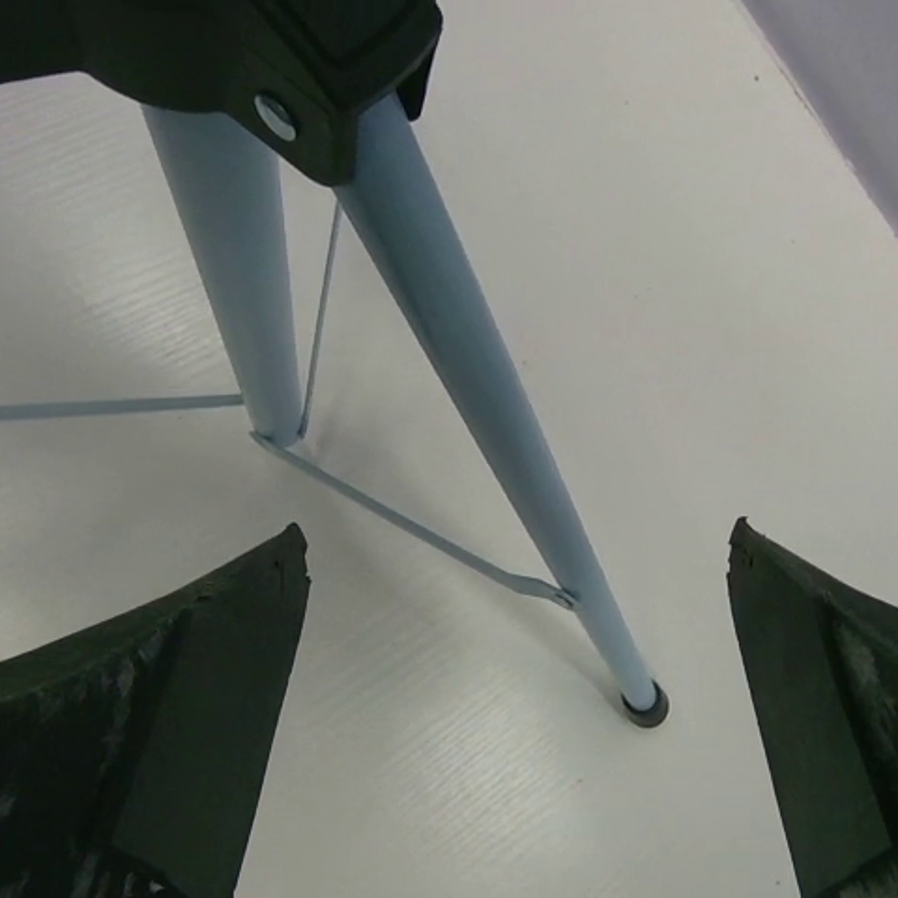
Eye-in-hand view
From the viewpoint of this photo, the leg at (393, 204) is 0.12 m away.
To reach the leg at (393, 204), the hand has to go left.
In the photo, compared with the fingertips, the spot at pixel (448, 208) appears higher.
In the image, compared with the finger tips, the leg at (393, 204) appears higher.
